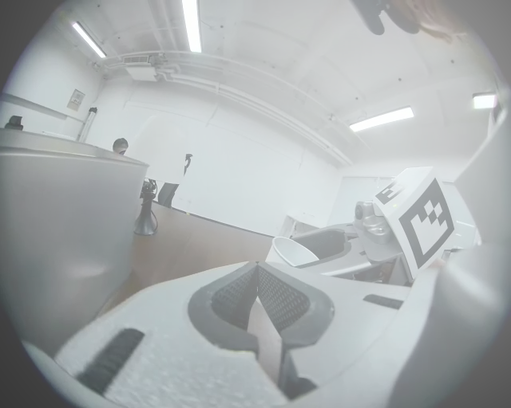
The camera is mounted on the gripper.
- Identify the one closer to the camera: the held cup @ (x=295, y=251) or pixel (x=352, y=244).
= pixel (x=352, y=244)
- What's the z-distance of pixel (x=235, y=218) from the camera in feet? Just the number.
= 9.2
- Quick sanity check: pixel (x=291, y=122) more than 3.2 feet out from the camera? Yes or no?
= Yes
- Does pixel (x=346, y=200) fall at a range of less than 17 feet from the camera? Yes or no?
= Yes
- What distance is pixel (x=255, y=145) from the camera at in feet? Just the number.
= 8.7
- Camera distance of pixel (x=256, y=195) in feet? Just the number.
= 9.3
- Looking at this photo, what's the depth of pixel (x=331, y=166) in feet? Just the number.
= 10.5
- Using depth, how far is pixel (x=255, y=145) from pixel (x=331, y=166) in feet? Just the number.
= 7.8
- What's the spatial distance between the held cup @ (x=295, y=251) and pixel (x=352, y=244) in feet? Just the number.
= 0.3
